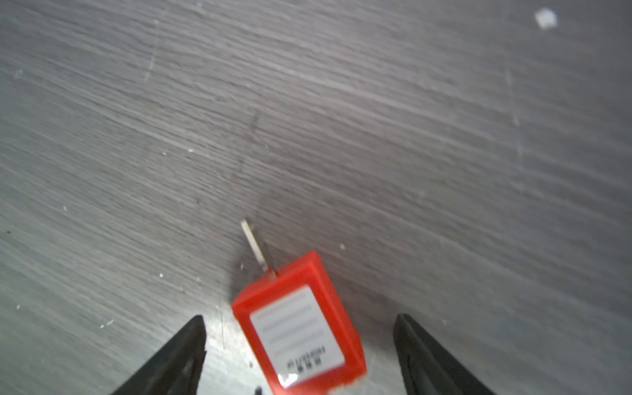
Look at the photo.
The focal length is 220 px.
[INFO] the metal strip at (254, 244) left-right relation to gripper: left
[INFO] the red padlock at (294, 308) distance from fingertips: 15 millimeters
[INFO] the metal strip at (254, 244) approach depth from the fingertips: 26 millimeters
